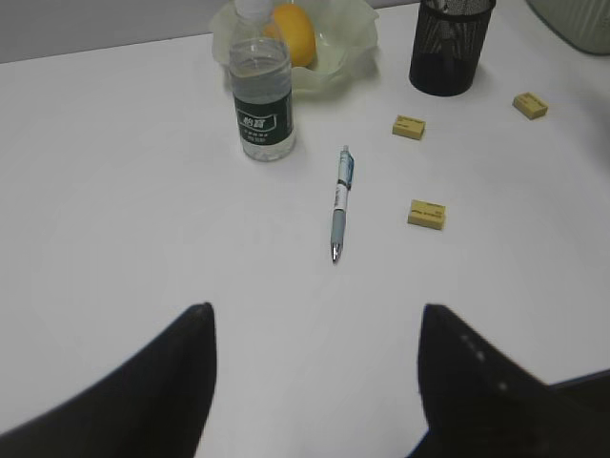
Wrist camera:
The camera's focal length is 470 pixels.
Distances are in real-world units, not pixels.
Prompt: What distance separates the spot at pixel (512,155) from the spot at pixel (568,106)?
Response: 11.7 cm

Prompt: What distance separates the spot at pixel (467,76) from the spot at pixel (332,228)?
Response: 26.5 cm

Prompt: What distance separates the spot at pixel (211,343) from the spot at pixel (141,87)?
Response: 55.4 cm

Prompt: Which is further into the scene, the spot at pixel (211,343) or the spot at pixel (167,347)?
Response: The spot at pixel (211,343)

Prompt: Work out how far the spot at pixel (141,87) is from the camera's viewpoint.
Response: 60.1 cm

